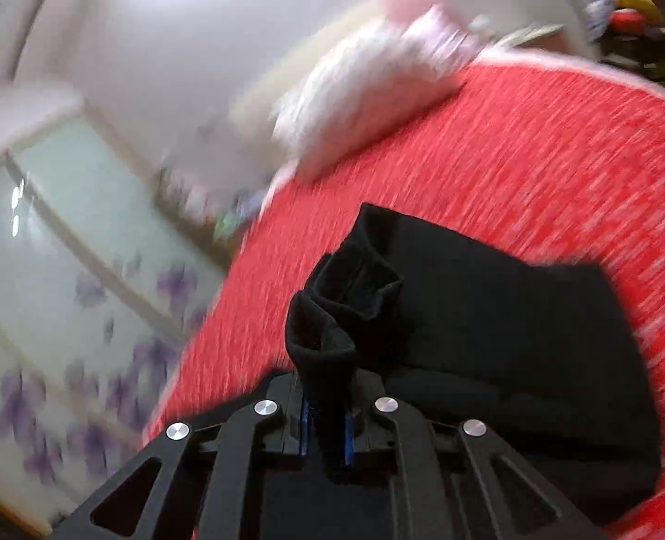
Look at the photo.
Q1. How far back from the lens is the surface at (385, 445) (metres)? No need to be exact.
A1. In this image, the depth of the surface at (385, 445) is roughly 0.06 metres.

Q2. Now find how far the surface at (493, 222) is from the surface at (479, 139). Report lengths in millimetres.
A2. Between the surface at (479, 139) and the surface at (493, 222), the distance is 284 millimetres.

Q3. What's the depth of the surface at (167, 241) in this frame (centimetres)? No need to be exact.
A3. The depth of the surface at (167, 241) is 191 centimetres.

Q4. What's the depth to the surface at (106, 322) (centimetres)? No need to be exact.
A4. The camera sees the surface at (106, 322) at a depth of 131 centimetres.

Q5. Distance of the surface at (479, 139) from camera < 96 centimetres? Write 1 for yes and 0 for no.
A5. 1

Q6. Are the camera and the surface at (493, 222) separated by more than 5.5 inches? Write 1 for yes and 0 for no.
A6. 1

